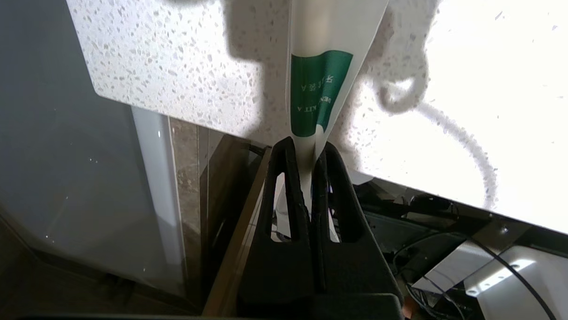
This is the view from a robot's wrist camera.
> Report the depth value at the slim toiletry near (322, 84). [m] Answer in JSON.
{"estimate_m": 0.10}
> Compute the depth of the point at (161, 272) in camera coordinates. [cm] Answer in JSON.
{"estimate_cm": 116}
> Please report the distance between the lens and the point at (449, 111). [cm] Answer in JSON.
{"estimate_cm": 20}
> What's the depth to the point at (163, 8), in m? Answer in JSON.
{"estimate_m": 0.20}
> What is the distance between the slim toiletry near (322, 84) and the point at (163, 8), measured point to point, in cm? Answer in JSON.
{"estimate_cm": 15}
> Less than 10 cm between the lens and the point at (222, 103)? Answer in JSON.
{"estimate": false}
